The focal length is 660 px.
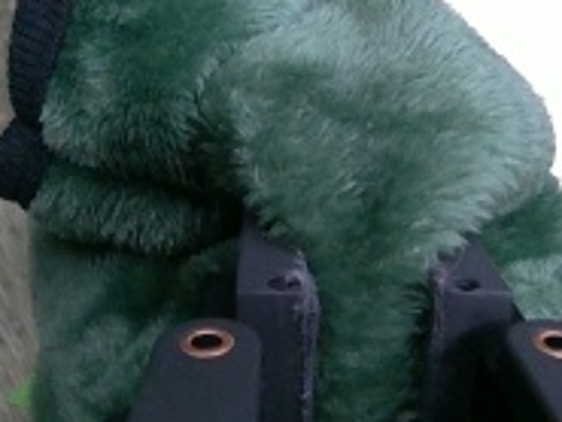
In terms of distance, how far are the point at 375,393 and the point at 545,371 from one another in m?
0.024

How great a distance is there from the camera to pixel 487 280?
81 millimetres

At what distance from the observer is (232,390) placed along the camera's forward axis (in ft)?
0.211

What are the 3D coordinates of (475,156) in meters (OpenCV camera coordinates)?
(0.026, -0.007, 0.088)

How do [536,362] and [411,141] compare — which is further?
[411,141]

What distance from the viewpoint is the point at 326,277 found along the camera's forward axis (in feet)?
0.289

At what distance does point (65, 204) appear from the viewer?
113 mm

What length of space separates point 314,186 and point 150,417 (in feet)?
0.133

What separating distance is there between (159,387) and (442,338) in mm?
35

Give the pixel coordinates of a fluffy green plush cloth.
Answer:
[356,119]

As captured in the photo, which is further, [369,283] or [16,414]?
[16,414]

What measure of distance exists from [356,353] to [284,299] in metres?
0.013

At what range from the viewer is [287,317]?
0.264 feet

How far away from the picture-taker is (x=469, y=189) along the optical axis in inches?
3.44

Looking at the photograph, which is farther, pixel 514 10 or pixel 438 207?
pixel 514 10

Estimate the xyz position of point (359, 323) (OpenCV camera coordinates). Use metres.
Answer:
(0.010, 0.015, 0.086)

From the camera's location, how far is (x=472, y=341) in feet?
0.261

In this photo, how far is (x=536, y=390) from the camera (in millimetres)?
65
